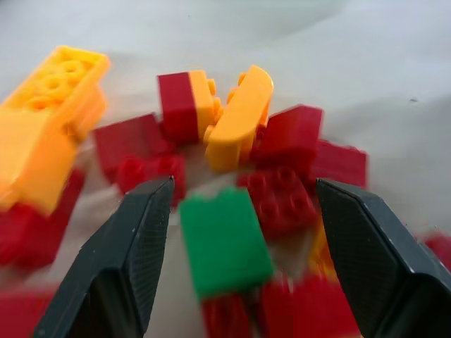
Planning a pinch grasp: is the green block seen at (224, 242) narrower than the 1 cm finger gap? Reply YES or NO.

NO

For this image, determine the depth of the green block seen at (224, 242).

The green block seen at (224, 242) is at a depth of 11.2 cm.

